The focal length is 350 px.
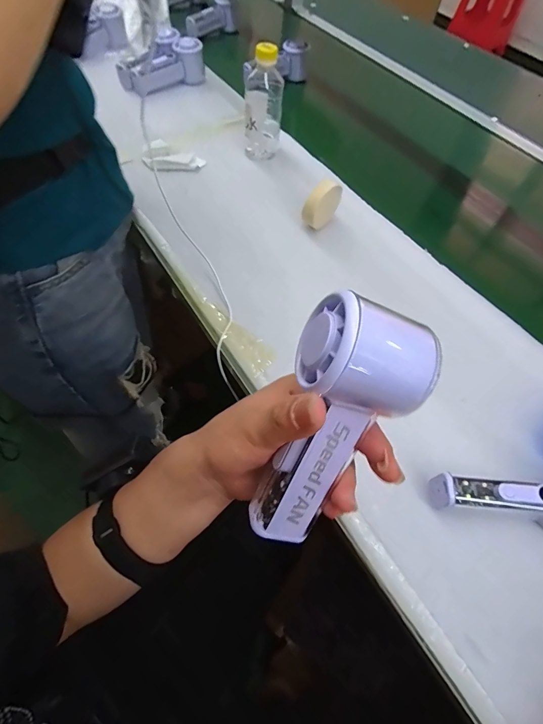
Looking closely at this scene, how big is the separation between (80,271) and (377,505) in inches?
15.06

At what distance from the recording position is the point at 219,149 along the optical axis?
58.4 cm

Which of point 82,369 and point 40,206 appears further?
point 82,369

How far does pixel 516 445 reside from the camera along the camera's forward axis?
361mm

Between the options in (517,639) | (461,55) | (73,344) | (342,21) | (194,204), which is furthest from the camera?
(461,55)

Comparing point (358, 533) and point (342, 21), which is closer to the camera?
point (358, 533)

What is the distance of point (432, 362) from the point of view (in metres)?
0.18

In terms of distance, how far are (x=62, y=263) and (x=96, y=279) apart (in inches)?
1.82

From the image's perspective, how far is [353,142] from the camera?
1460 mm

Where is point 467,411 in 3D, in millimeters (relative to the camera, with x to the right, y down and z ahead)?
(217, 54, 388)

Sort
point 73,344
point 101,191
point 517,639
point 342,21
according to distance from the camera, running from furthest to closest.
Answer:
point 342,21
point 73,344
point 101,191
point 517,639

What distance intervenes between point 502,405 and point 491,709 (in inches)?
10.36

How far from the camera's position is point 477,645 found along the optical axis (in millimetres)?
276

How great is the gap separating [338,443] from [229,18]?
1.13 m

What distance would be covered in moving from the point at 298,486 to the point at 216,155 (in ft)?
1.87

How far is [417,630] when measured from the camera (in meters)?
0.28

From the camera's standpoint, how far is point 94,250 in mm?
379

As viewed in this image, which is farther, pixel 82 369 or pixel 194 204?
pixel 194 204

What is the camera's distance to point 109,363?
453 mm

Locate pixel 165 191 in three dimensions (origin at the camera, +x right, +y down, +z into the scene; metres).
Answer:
(-0.162, -0.260, 0.536)

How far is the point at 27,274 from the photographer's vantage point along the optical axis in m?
0.33

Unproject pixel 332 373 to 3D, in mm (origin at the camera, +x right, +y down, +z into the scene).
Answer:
(29, 6, 166)

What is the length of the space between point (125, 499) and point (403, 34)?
162.0 cm
